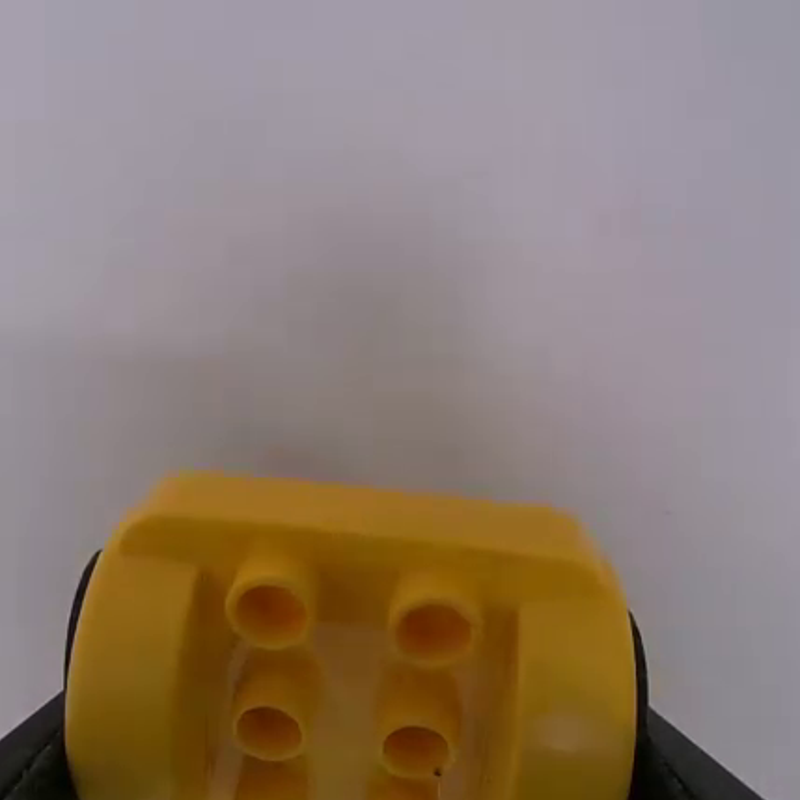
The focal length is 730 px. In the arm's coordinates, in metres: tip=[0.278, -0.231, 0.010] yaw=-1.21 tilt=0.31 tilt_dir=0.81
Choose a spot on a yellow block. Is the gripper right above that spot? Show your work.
Yellow block: at (349, 655)
Where the gripper would land: (332, 718)
Error right in the picture ≈ 0.004 m
Error up in the picture ≈ 0.018 m
Picture right, in the arm's axes = (cos(yaw), sin(yaw)) = (cos(-1.21), sin(-1.21)) = (0.353, -0.936)
Picture up, in the arm's axes = (-sin(yaw), cos(yaw)) = (0.936, 0.353)
Move = error right · picture right + error up · picture up = 0.004 · (0.353, -0.936) + 0.018 · (0.936, 0.353) = (0.018, 0.003) m
New position = tip + move = (0.278, -0.231) + (0.018, 0.003) = (0.296, -0.228) m
Distance to move = √(0.018² + 0.003²) = 0.018 m
Lined up (within 0.02 m)? 0.018 < 0.02, so yes
